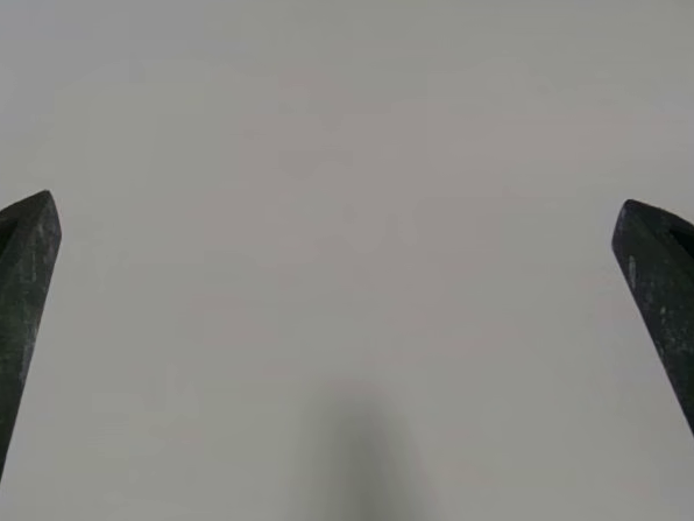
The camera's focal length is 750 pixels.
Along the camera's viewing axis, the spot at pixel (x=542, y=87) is thirty centimetres out.
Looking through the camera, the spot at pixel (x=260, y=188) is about twenty-six centimetres away.
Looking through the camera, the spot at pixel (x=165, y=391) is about twenty-one centimetres away.
